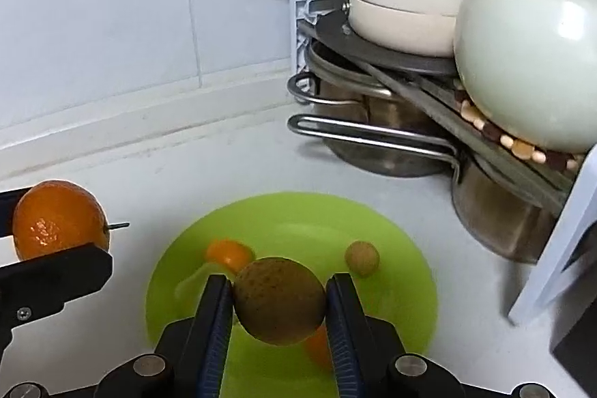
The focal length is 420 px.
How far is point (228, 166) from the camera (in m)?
0.473
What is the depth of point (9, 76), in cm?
41.9
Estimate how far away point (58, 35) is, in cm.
42.1
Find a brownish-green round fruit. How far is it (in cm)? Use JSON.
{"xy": [278, 295], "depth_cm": 11.2}
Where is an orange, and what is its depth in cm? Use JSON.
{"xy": [58, 216], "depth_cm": 13.3}
